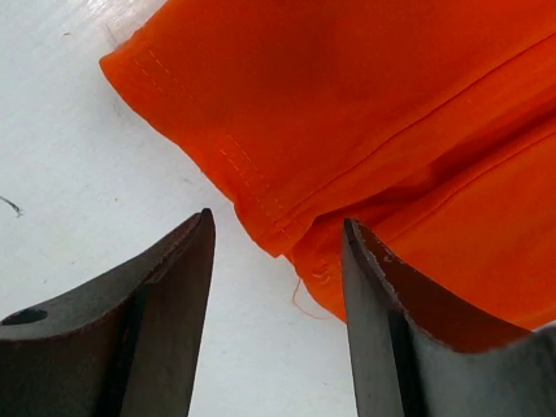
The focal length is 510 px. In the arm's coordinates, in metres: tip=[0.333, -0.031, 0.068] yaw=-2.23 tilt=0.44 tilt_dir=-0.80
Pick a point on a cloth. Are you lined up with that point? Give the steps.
Cloth: at (447, 50)
Where the gripper would land: (274, 169)
Error right in the image ≈ 0.060 m
Error up in the image ≈ 0.042 m
Image right, in the arm's axes = (cos(yaw), sin(yaw)) = (cos(-2.23), sin(-2.23)) = (-0.612, -0.790)
Image up, in the arm's axes = (-sin(yaw), cos(yaw)) = (0.790, -0.612)
Move = error right · image right + error up · image up = 0.060 · (-0.612, -0.790) + 0.042 · (0.790, -0.612) = (-0.004, -0.073) m
New position = tip + move = (0.333, -0.031) + (-0.004, -0.073) = (0.329, -0.104) m
Length of the move = √((-0.004)² + (-0.073)²) = 0.073 m
Lined up (within 0.02 m)? 0.073 ≥ 0.02, so no
